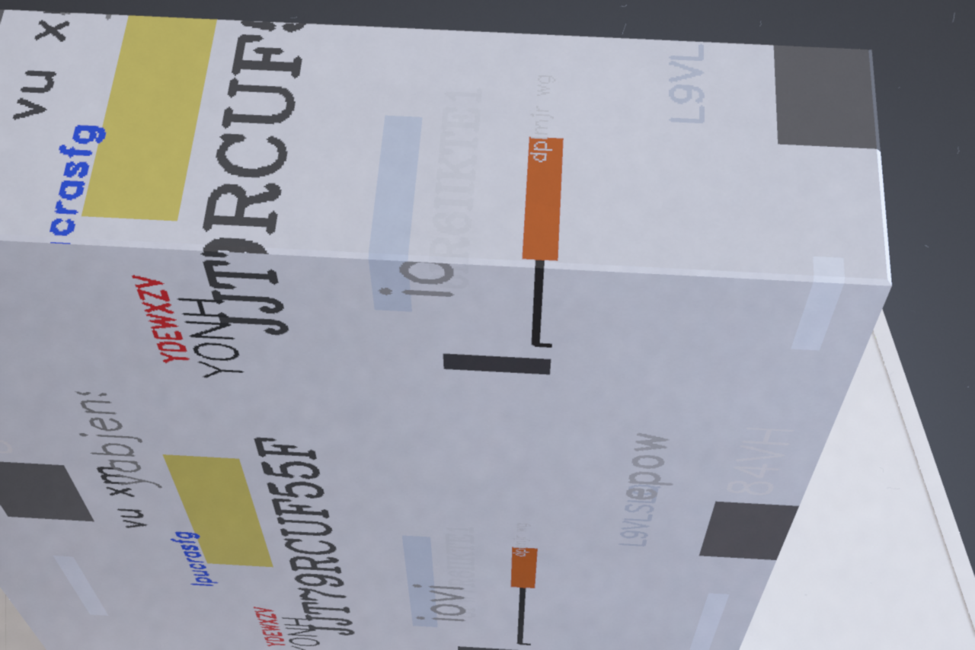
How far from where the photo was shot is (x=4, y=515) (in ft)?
1.23

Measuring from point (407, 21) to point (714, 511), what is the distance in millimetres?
861

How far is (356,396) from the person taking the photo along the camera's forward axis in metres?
0.31

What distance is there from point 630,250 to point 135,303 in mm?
91

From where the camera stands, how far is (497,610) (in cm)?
41.1

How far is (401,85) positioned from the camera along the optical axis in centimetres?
28.6

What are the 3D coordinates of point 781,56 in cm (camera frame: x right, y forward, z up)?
(5.5, 29.0, 5.0)

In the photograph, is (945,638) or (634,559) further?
(945,638)

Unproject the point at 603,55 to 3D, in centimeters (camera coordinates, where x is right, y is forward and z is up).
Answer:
(2.2, 29.0, 5.0)

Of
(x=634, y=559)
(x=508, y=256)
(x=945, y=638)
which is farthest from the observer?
(x=945, y=638)

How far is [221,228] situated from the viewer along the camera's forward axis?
0.27 m

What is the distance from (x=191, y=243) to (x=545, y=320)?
0.06m

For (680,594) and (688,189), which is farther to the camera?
(680,594)

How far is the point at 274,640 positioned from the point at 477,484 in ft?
0.42

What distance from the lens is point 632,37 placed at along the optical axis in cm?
115.2

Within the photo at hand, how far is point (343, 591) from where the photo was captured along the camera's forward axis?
406mm

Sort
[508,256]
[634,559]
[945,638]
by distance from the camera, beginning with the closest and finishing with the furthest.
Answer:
1. [508,256]
2. [634,559]
3. [945,638]

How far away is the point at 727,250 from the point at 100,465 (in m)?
0.16

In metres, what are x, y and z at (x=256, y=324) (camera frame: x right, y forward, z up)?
(-0.043, 0.289, 0.000)

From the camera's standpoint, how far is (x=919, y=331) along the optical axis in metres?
1.02

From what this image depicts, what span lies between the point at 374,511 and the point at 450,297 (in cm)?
9.8

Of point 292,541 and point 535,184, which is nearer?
point 535,184

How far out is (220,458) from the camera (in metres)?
0.34
